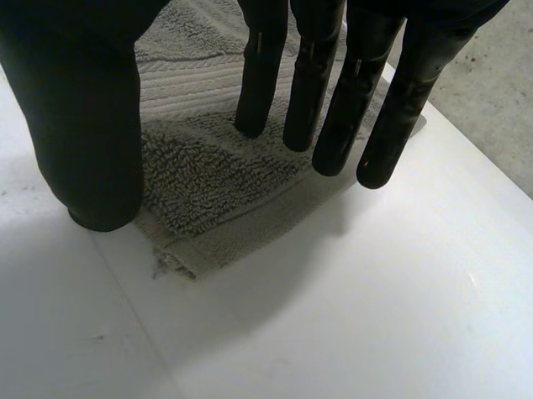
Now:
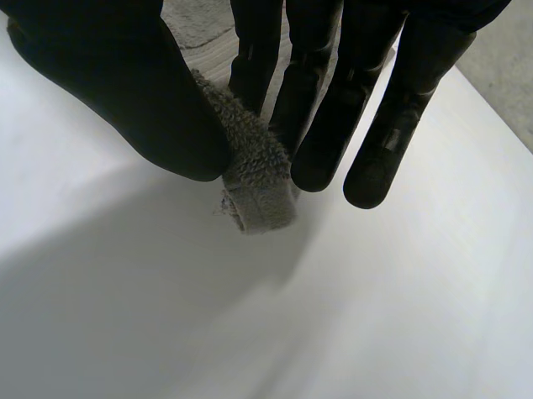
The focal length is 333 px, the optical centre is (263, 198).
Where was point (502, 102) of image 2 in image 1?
out of view
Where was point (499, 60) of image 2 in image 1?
out of view
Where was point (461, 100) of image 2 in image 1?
[511, 200]
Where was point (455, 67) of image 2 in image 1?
[492, 163]
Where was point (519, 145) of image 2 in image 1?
out of view
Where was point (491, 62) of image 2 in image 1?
out of view
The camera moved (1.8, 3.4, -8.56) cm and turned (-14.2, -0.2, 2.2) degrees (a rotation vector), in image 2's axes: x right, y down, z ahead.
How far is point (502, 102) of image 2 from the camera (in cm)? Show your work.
In image 1: out of view, so can't triangulate
Depth by eye ≈ 51.5 cm
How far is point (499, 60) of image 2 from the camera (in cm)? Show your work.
In image 1: out of view, so can't triangulate
Depth by eye ≈ 49.6 cm
